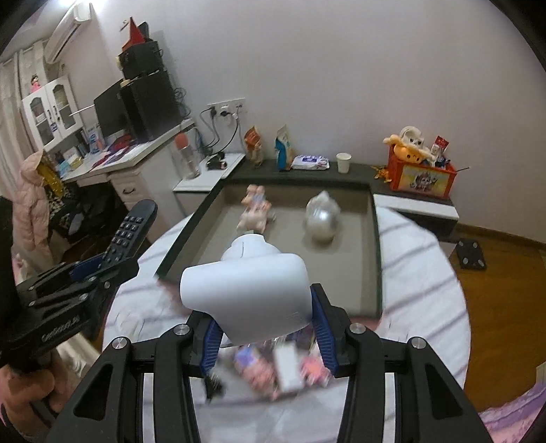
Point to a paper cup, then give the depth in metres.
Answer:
[343, 162], 1.009 metres

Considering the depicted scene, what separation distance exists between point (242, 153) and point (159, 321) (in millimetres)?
1172

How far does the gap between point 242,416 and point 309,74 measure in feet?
3.929

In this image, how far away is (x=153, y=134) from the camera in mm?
964

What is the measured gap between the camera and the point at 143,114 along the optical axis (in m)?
0.868

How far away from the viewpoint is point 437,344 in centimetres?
17.5

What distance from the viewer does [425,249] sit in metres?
0.281

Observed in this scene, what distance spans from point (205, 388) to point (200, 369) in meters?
0.194

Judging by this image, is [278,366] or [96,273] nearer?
[96,273]

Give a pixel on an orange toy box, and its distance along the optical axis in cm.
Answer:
(420, 177), 80.1 cm

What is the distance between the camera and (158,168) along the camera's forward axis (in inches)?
39.26

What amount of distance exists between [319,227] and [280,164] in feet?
2.809

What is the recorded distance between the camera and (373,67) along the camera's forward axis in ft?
2.445

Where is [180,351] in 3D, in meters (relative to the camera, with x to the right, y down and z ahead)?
(-0.034, 0.047, 0.063)

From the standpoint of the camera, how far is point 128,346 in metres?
0.058

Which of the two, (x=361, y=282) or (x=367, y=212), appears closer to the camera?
(x=361, y=282)

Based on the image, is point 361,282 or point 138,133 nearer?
point 361,282

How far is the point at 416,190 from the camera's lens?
850 mm

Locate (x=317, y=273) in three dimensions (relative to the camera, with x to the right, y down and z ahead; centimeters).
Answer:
(6.1, 7.1, 28.6)
